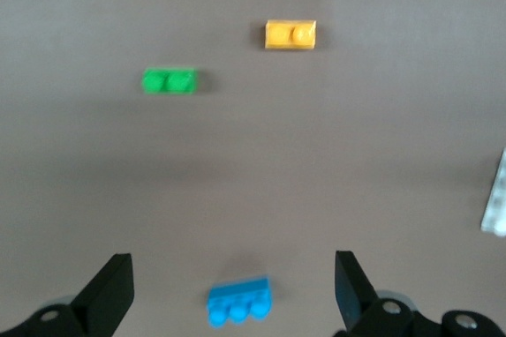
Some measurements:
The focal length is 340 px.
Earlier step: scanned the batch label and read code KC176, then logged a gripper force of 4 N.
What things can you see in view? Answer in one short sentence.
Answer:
I can see a yellow, a green and a blue toy brick, part of a pale object at the right edge, and my two black gripper fingers on or above a grey surface.
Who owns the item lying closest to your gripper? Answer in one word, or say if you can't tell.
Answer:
Unknown
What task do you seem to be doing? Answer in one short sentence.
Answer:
I seem to be getting ready to pick up the blue toy brick between my gripper fingers.
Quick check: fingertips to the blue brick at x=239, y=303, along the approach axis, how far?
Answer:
In the gripper's forward direction, the gap from the tips to the blue brick at x=239, y=303 measures 0.320 meters.
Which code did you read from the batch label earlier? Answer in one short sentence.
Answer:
The code I read from the batch label was KC176.
